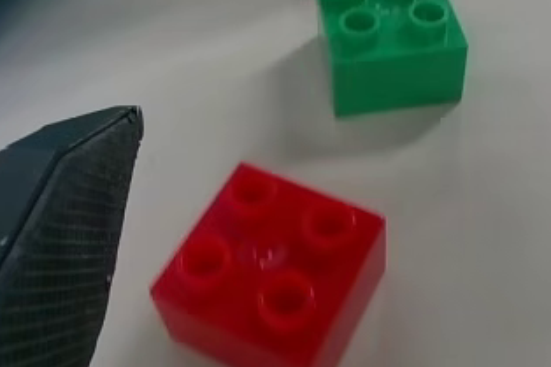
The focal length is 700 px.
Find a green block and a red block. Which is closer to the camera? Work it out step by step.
Green block: at (392, 35), depth ~ 16.8 cm
Red block: at (267, 287), depth ~ 11.7 cm
Compare the depths: 11.7 < 16.8
Answer: red block
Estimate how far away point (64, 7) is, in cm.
21.1
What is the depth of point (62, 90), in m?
0.19
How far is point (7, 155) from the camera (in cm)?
7.7
